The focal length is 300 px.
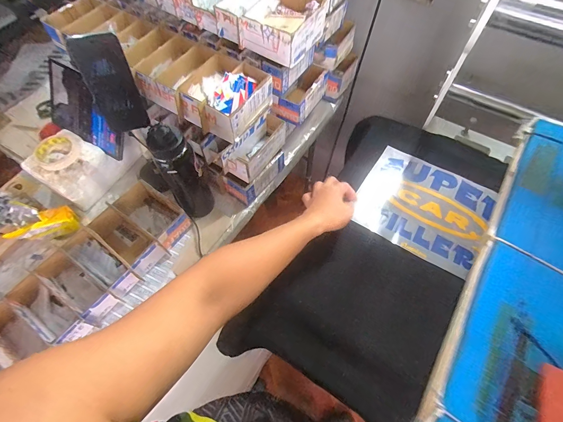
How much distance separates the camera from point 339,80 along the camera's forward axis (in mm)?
891

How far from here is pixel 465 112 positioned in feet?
2.725

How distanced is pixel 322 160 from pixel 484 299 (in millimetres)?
848

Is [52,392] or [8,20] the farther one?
[8,20]

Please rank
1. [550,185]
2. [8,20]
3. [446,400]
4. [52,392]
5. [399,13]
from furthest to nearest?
[8,20], [399,13], [550,185], [446,400], [52,392]

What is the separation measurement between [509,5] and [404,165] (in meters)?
0.312

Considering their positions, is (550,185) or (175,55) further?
(175,55)

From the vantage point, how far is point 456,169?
25.84 inches

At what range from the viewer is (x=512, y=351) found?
37.7 centimetres

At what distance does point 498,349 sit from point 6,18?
1870 mm

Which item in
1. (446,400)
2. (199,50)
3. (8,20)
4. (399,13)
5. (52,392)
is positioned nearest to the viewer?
(52,392)

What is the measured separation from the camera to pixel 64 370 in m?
0.207

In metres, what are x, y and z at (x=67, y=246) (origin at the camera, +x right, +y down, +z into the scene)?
(-0.481, 0.080, 0.674)

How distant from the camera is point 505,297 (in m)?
0.405

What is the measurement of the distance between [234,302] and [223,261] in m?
0.055

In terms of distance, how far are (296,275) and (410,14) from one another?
75.3 centimetres

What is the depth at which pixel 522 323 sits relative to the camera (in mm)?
391

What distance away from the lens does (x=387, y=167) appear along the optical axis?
26.47 inches

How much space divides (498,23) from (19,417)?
662mm

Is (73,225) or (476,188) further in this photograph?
(73,225)

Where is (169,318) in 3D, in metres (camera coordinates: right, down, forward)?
(-0.115, 0.110, 0.308)

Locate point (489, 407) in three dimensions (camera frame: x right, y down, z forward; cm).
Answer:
(23.9, 22.7, 34.6)

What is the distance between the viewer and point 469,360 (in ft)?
1.218
